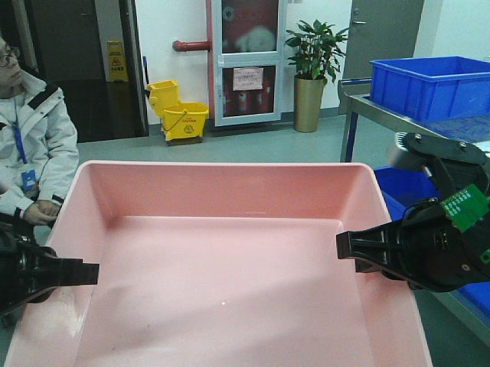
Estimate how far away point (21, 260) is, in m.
0.299
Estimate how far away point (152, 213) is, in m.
0.479
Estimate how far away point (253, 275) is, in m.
0.437
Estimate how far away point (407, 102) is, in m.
1.451
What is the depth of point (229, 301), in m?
0.416
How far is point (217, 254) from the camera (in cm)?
45.4
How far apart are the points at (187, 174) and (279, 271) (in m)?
0.154
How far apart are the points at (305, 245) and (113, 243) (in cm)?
23.6
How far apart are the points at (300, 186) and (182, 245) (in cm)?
16.0
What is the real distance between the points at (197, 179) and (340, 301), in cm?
21.1
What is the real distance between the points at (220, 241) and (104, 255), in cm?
14.0
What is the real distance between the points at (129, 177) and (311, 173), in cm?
20.5
